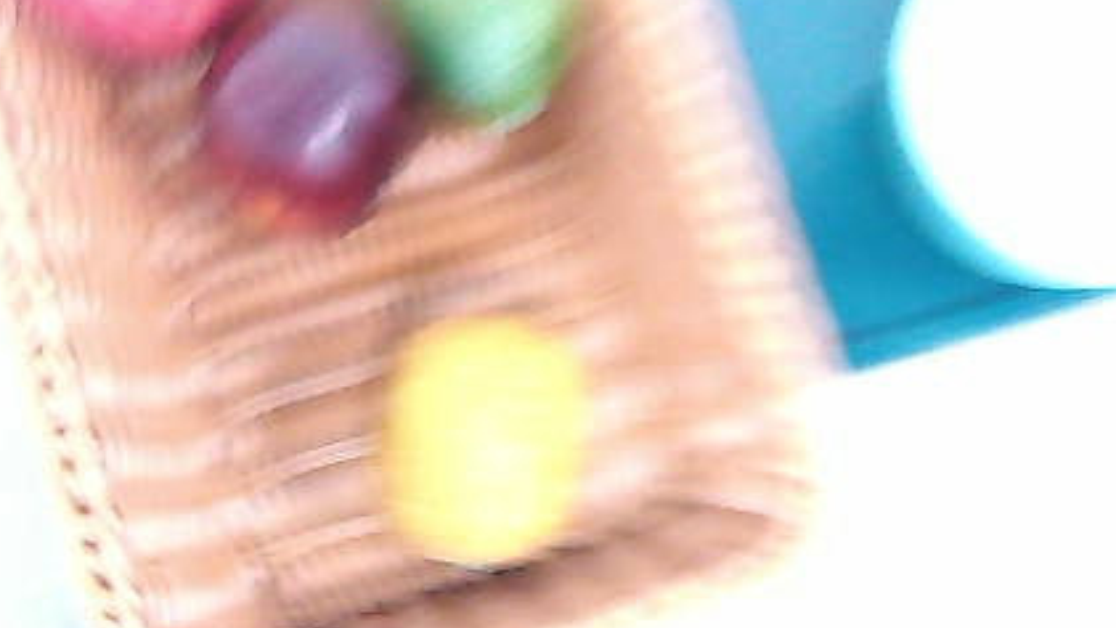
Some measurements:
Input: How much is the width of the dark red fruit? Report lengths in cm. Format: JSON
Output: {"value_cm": 5.9}
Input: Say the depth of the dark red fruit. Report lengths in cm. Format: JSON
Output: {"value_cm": 33.2}
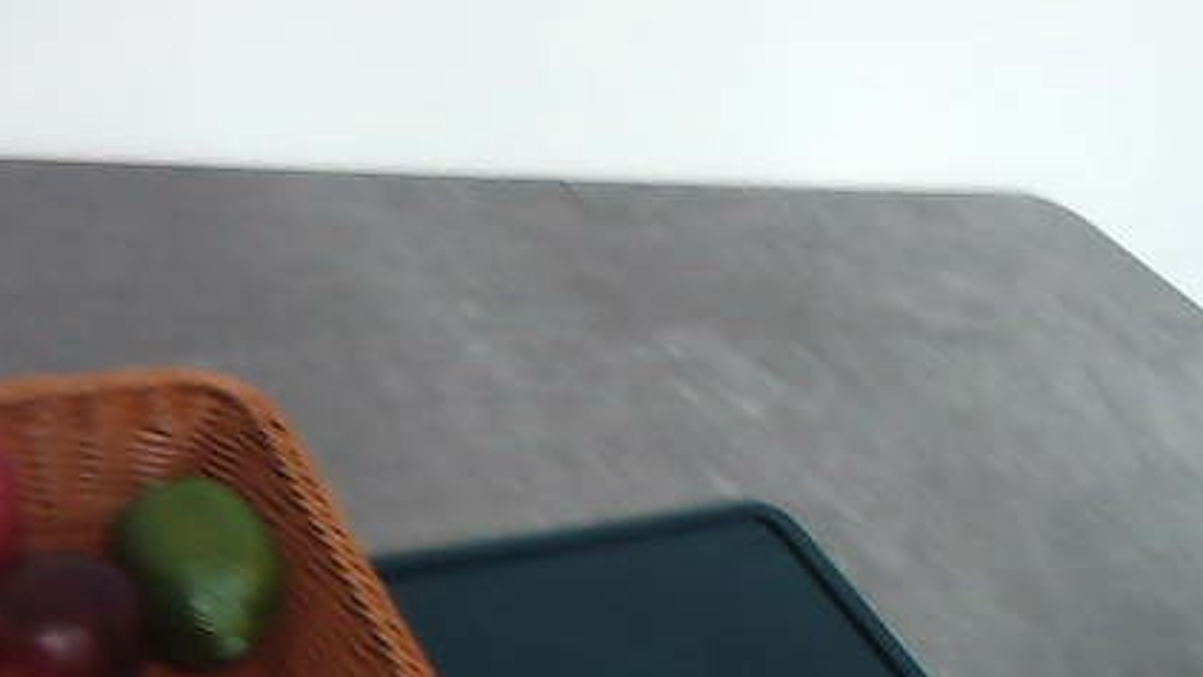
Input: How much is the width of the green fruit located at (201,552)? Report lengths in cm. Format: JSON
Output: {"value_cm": 4.8}
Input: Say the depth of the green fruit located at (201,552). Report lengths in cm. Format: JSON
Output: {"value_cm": 46.4}
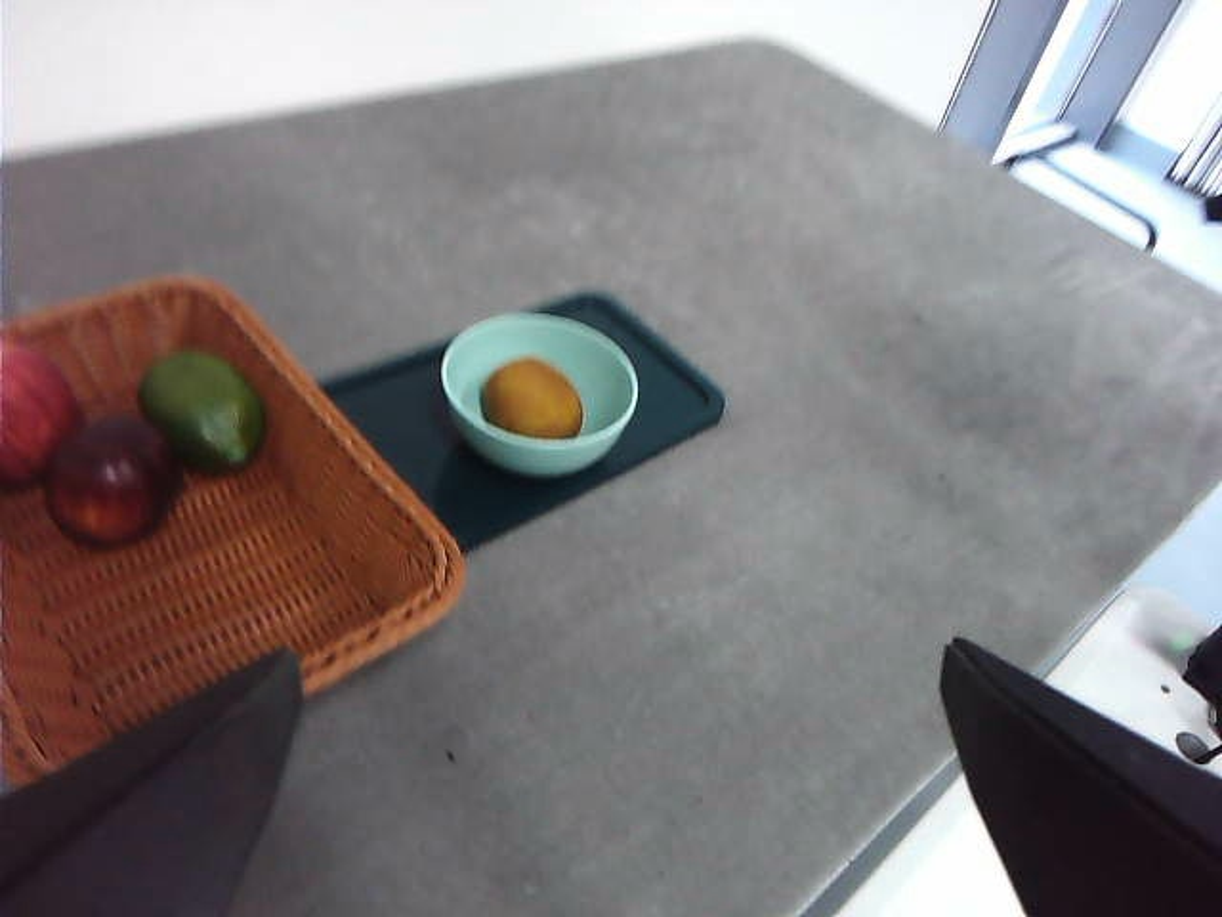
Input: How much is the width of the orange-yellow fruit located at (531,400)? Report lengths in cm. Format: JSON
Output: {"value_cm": 6.1}
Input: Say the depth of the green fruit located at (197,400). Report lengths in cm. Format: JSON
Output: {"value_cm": 46.2}
